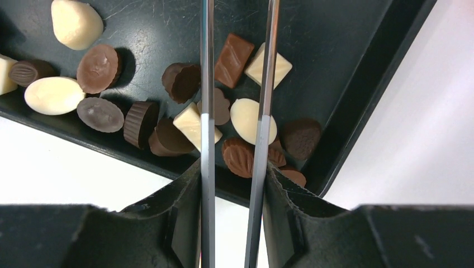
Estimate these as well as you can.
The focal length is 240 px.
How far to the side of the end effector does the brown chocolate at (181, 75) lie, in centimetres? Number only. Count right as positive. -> -3.4
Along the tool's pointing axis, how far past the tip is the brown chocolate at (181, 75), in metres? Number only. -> 0.051
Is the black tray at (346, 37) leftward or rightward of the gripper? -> right
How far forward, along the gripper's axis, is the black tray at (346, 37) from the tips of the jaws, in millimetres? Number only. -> 83
